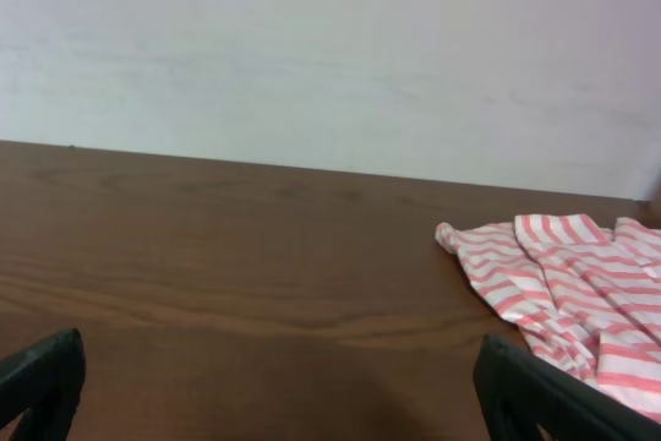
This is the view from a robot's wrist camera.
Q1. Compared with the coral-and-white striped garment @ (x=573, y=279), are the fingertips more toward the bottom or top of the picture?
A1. bottom

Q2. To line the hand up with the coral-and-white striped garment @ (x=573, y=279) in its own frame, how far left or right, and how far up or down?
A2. 11.4 inches right and 5.8 inches down

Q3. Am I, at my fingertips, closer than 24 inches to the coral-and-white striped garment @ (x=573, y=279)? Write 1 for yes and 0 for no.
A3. 1

